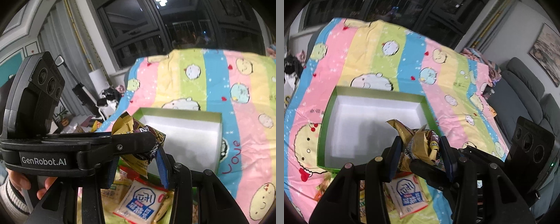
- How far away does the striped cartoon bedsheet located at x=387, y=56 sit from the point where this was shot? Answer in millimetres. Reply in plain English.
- The photo places the striped cartoon bedsheet located at x=387, y=56 at a depth of 396 millimetres.
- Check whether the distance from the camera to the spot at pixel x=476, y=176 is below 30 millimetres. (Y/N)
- N.
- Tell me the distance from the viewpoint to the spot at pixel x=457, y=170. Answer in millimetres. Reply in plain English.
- Looking through the camera, the spot at pixel x=457, y=170 is about 69 millimetres away.
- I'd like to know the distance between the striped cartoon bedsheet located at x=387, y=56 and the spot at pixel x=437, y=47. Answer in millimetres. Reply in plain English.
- Measured in 3D, the distance from the striped cartoon bedsheet located at x=387, y=56 to the spot at pixel x=437, y=47 is 295 millimetres.
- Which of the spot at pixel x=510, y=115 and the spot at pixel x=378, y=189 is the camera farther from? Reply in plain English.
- Looking at the spot at pixel x=510, y=115 and the spot at pixel x=378, y=189, the one further back is the spot at pixel x=510, y=115.
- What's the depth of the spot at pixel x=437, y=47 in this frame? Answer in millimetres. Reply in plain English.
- The range from the camera to the spot at pixel x=437, y=47 is 517 millimetres.
